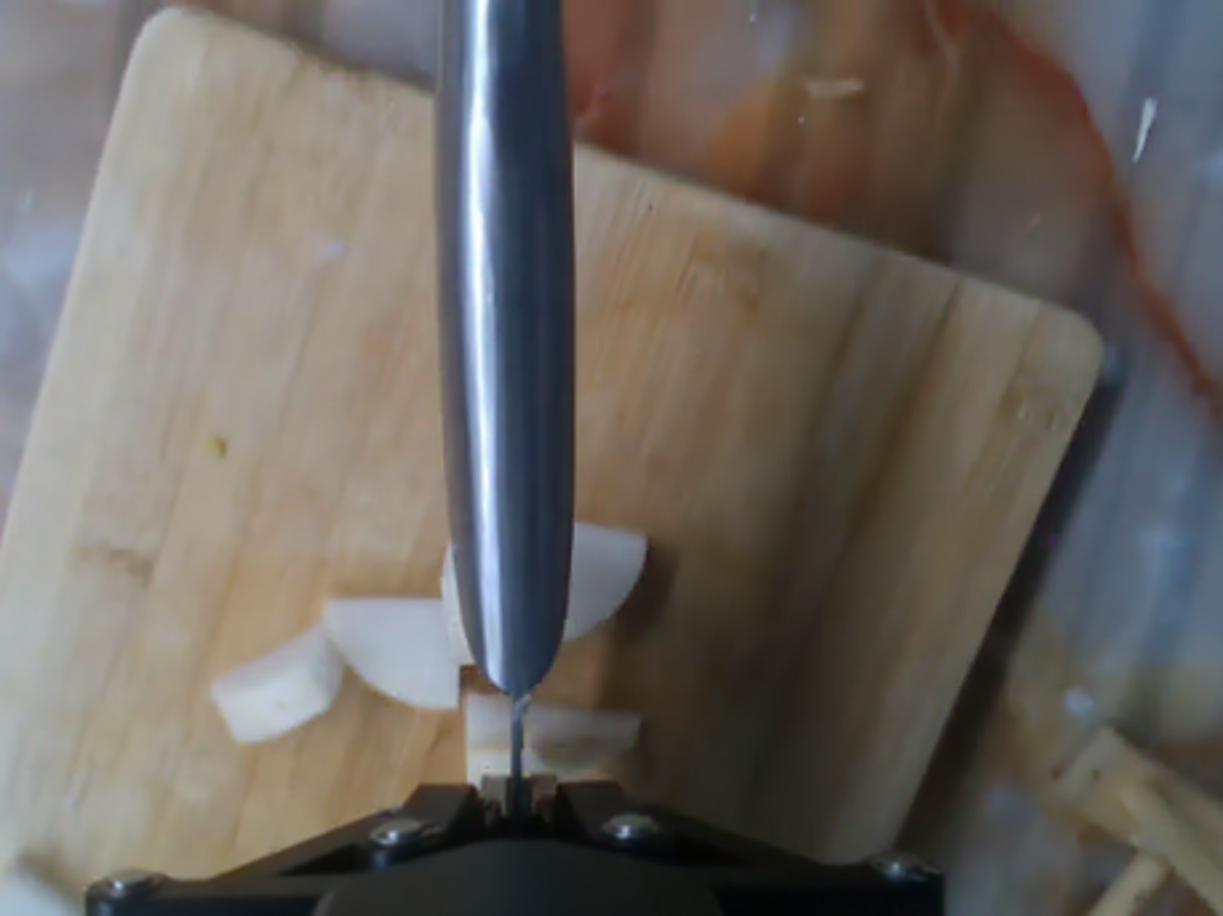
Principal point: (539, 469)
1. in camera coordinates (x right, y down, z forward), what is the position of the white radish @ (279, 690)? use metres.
(-0.061, 0.052, 0.282)
